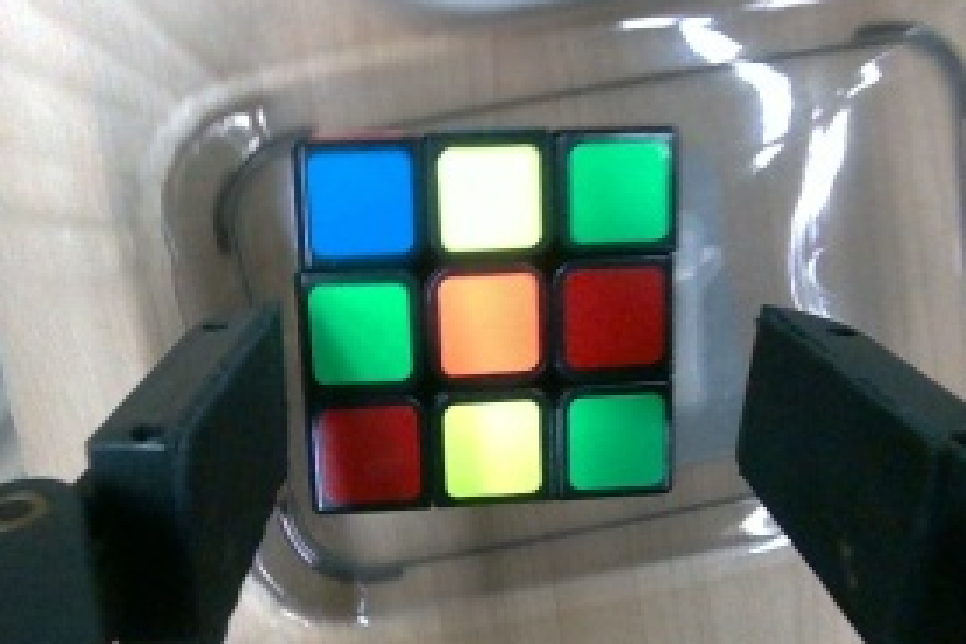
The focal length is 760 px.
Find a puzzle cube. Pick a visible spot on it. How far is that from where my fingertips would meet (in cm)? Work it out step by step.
Where the fingertips would meet: at (499, 365), depth ≈ 11.2 cm
Puzzle cube: at (488, 320), depth ≈ 9.1 cm
Forward = object depth - fingertip depth = 9.1 - 11.2 = -2.1 cm
Right of the fingertips ≈ -0.3 cm
Down from the fingertips ≈ -0.7 cm
Straight-line distance = √(forward² + right² + down²) = √((-2.1)² + (-0.3)² + (-0.7)²) = 2.2 cm
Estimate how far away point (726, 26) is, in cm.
16.8
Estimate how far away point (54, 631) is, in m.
0.051
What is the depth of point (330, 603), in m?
0.179
